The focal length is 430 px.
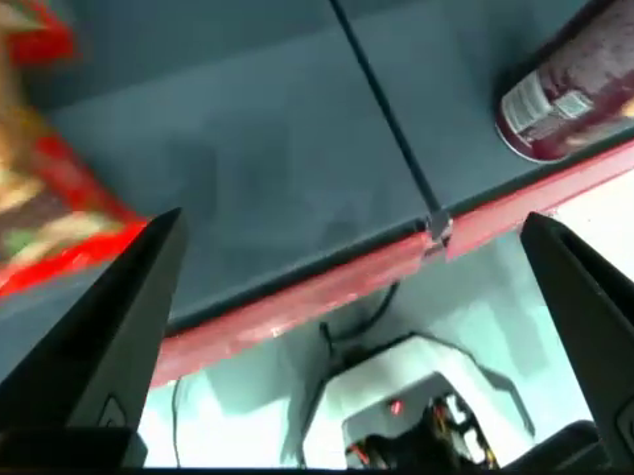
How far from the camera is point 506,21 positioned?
304mm

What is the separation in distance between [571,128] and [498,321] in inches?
40.89

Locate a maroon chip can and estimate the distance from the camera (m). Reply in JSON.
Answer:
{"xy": [618, 66], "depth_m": 0.199}

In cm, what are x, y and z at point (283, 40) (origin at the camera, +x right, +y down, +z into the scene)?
(-2.1, -12.7, 27.8)

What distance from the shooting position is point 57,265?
0.680ft

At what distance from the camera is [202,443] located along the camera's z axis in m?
0.990

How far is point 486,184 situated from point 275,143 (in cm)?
13.7

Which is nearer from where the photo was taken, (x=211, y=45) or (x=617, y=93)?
(x=617, y=93)

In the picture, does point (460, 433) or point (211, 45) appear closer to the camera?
point (211, 45)

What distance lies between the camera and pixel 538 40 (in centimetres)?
30.2

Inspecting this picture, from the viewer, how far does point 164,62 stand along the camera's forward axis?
0.262 metres

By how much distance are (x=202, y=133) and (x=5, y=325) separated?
0.467 ft

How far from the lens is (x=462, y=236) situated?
0.277 meters

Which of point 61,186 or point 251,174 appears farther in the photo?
point 251,174

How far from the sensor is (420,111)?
282 millimetres

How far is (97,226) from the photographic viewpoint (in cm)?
21.1

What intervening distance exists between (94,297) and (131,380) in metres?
0.019

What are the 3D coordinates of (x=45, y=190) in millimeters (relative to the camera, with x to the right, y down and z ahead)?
(-118, -20, 189)
